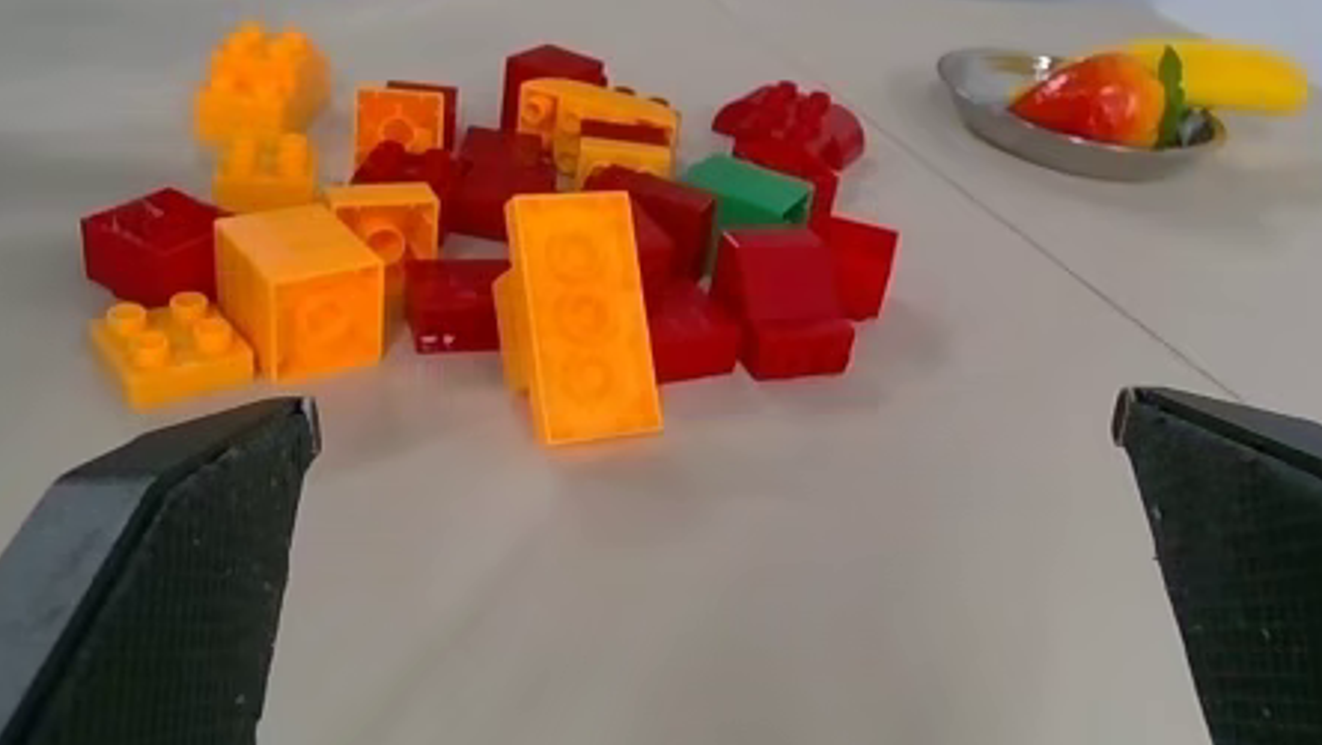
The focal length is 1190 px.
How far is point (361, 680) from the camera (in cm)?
23.2
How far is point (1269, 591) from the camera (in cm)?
8.1
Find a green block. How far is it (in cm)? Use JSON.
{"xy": [748, 189], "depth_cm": 39.9}
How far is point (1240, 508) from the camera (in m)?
0.085
